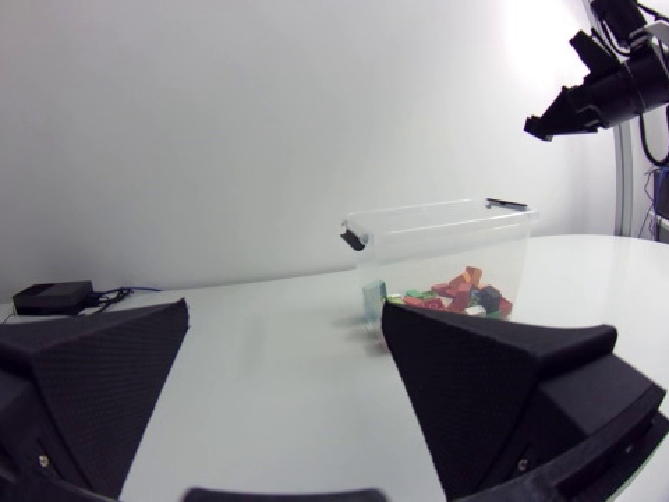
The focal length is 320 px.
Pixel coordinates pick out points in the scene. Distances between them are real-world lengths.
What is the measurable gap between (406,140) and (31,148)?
1070mm

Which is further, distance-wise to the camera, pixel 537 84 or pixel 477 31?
pixel 537 84

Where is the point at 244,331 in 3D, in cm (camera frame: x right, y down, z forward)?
(-15.2, 14.1, 52.0)

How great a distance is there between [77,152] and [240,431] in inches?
31.36

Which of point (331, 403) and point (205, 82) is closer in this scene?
point (331, 403)

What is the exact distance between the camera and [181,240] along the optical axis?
721mm

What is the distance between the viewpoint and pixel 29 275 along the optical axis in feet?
2.114

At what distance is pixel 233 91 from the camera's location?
65.2 centimetres

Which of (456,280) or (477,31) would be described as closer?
(456,280)

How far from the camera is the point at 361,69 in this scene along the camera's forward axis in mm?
694

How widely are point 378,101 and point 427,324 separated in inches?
29.75

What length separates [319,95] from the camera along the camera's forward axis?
0.694m

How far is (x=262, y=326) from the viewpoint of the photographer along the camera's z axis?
0.535 meters

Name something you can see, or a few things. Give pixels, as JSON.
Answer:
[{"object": "container", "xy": [436, 225]}]

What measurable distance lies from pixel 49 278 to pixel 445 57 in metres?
1.334

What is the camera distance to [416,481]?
21.7 cm

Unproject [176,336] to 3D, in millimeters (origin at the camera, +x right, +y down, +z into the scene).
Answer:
(-49, 28, 89)

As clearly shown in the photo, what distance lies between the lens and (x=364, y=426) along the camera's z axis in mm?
297
